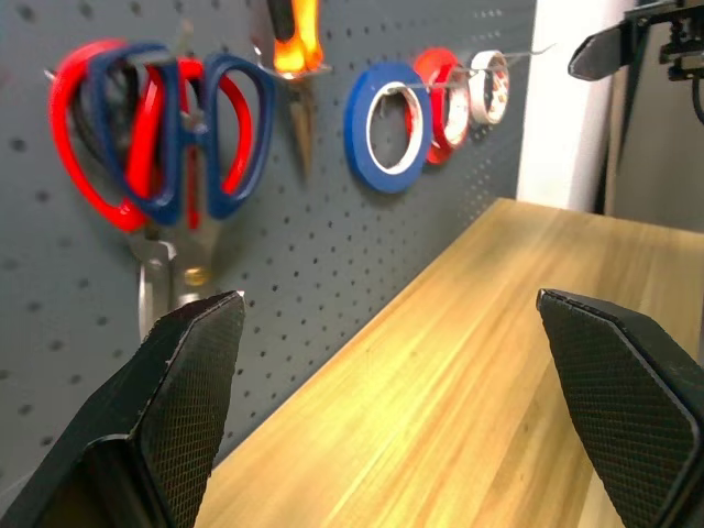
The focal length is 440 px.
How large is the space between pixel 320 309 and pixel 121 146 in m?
0.237

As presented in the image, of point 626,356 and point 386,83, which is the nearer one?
point 626,356

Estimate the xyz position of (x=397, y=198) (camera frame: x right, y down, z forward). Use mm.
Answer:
(46, -72, 446)

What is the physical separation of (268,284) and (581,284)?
353 mm

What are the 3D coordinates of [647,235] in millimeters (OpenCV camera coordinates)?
(386, -43, 560)

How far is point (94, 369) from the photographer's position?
241 millimetres

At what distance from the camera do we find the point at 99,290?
228 mm

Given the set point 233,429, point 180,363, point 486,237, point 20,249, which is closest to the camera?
point 180,363

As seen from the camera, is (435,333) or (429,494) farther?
(435,333)

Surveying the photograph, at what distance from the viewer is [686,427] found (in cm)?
6.0

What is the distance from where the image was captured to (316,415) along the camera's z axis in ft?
1.148

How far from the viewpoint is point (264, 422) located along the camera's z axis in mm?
346

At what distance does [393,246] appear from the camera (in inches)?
18.35

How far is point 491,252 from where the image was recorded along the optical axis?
0.545 metres

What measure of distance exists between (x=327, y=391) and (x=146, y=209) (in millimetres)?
231

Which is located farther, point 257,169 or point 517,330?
point 517,330

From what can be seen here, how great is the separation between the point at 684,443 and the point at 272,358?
1.054ft

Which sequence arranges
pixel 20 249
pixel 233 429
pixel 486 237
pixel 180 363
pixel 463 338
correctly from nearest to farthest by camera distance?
1. pixel 180 363
2. pixel 20 249
3. pixel 233 429
4. pixel 463 338
5. pixel 486 237

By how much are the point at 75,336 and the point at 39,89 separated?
4.81 inches

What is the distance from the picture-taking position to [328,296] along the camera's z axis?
397mm

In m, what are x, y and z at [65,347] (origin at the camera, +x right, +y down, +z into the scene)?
(-0.152, 0.041, 0.226)

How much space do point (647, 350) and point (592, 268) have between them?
1.620 ft

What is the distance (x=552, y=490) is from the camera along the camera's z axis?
0.946 ft
